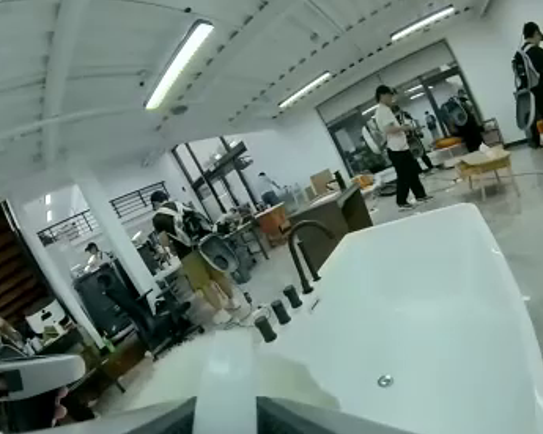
Prompt: Going by depth from the camera, is the point at (206, 74) the nearer one relative to the point at (98, 319)?
a) No
b) Yes
Response: a

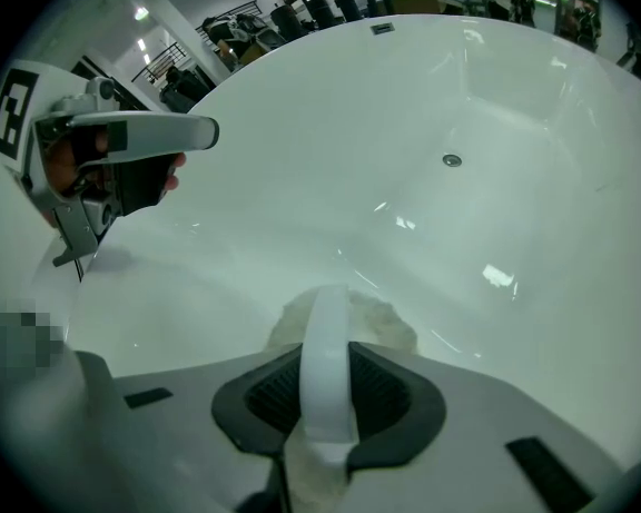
Prompt: Going by depth from the camera, is the point at (481, 260) the nearer one relative to the point at (445, 153)?
a) Yes
b) No
Response: a

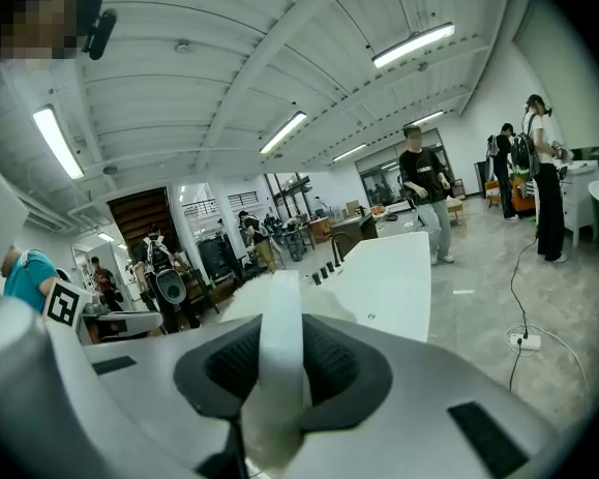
Prompt: Going by depth from the camera, is the point at (368, 193) the nearer one relative to the point at (173, 222)?
a) No
b) Yes
Response: a

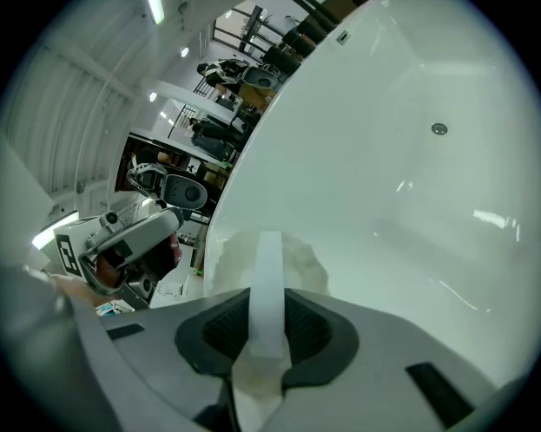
Prompt: Going by depth from the camera, is the point at (227, 156) the nearer one relative to the point at (239, 305)?
a) Yes
b) No
Response: b

